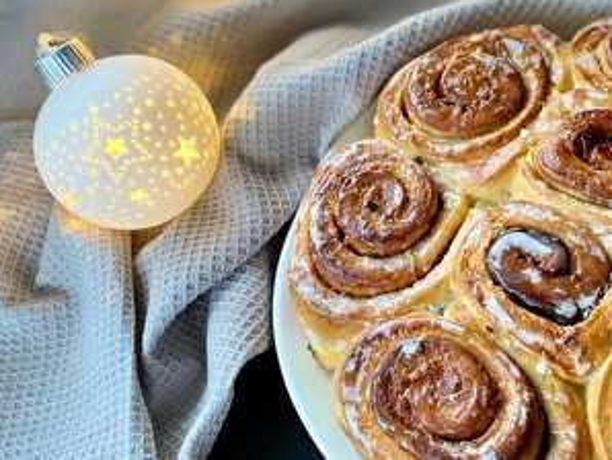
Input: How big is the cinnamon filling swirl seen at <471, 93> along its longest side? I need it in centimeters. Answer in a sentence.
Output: Along its longest axis, the cinnamon filling swirl seen at <471, 93> measures 7.7 cm.
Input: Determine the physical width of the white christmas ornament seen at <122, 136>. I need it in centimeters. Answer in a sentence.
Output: The white christmas ornament seen at <122, 136> measures 8.7 cm across.
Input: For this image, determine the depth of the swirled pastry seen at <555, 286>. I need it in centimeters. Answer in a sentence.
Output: From where the picture was taken, the swirled pastry seen at <555, 286> is about 60.4 cm away.
